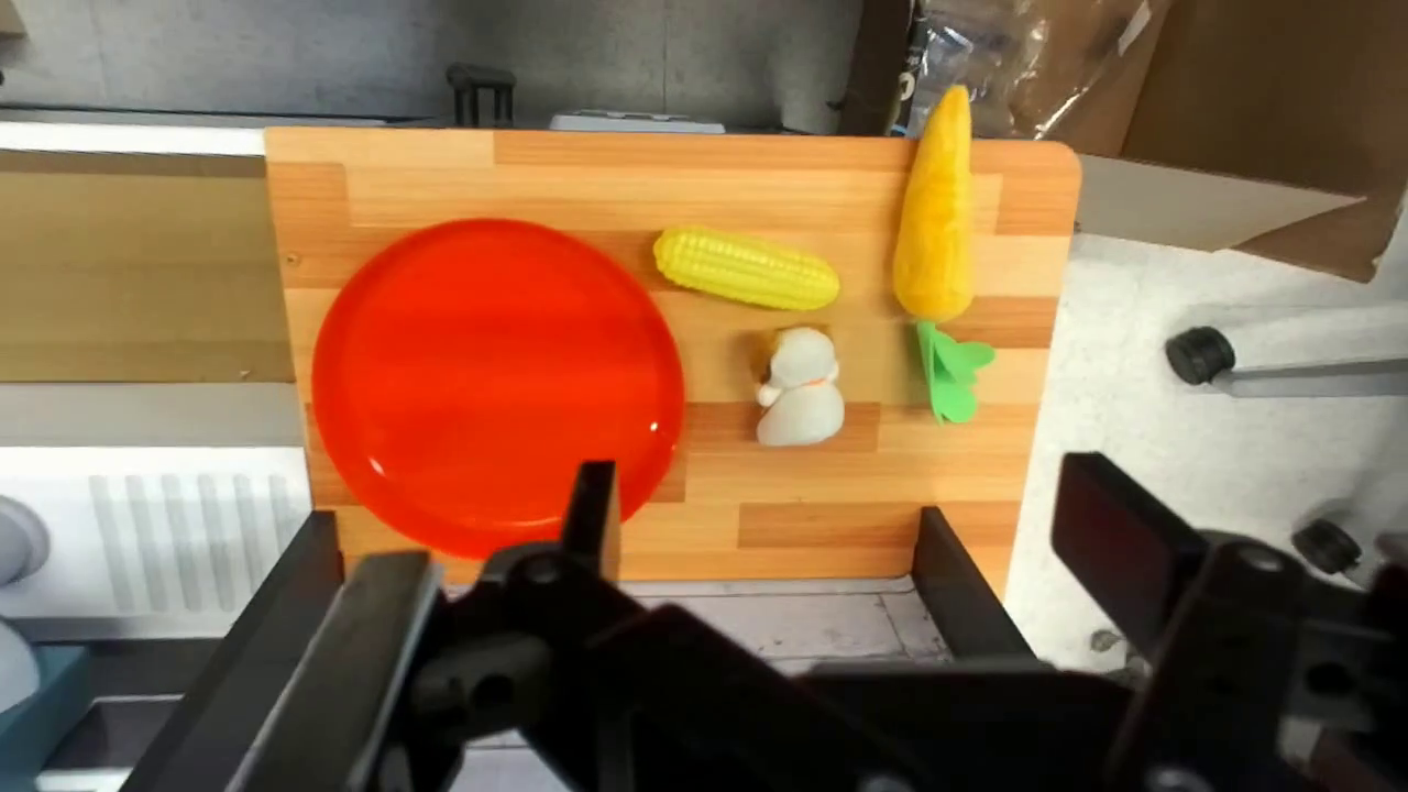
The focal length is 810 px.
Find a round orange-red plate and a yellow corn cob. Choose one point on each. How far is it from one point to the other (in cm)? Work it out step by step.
Round orange-red plate: at (497, 384), depth: about 42.0 cm
Yellow corn cob: at (745, 267), depth: about 37.8 cm
Offset across the image: about 13.8 cm
Depth offset = 42.0 - 37.8 = 4.2 cm
Distance = sqrt(offset across the image^2 + depth offset^2) = sqrt(13.8^2 + 4.2^2) = 14.4 cm
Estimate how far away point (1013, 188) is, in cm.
39.6
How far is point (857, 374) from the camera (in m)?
0.428
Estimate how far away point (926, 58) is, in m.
0.673
